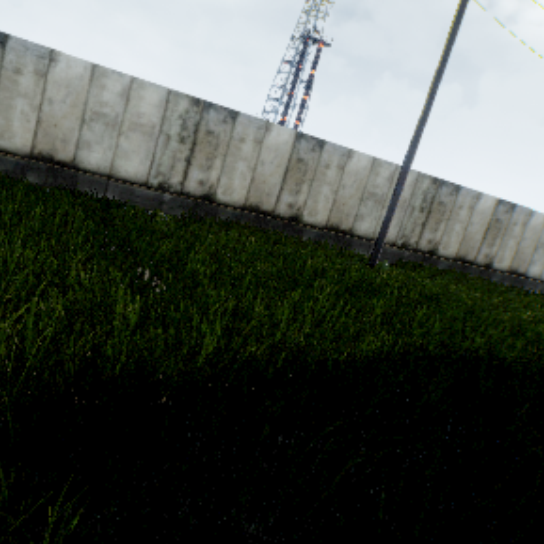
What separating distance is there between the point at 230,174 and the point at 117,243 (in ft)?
33.9

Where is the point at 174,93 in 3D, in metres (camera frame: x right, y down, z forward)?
(-3.01, -5.30, 17.91)

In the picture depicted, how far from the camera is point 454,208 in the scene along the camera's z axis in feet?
86.5

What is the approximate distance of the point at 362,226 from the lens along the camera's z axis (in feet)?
78.0

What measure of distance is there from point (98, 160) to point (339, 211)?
9.45 meters

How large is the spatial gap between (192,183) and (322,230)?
225 inches

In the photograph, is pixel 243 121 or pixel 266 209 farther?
pixel 266 209

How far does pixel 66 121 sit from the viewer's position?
16.2m

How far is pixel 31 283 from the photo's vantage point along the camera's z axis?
501 centimetres

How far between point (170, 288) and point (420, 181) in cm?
1880

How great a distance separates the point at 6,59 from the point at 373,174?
13533mm

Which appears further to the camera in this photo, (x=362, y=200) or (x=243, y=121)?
(x=362, y=200)

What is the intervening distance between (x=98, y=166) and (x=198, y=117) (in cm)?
352

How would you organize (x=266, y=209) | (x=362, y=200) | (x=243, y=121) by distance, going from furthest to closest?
(x=362, y=200) → (x=266, y=209) → (x=243, y=121)

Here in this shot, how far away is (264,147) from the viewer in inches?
798

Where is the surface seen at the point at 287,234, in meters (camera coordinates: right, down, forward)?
(0.33, -1.20, 20.10)

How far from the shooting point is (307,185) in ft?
71.3

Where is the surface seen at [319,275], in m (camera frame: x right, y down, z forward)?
(0.86, 0.09, 12.84)

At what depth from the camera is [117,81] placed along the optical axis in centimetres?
1680

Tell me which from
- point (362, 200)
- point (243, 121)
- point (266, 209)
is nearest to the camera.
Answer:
point (243, 121)

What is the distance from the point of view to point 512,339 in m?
12.2

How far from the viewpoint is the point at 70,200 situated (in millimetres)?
12999
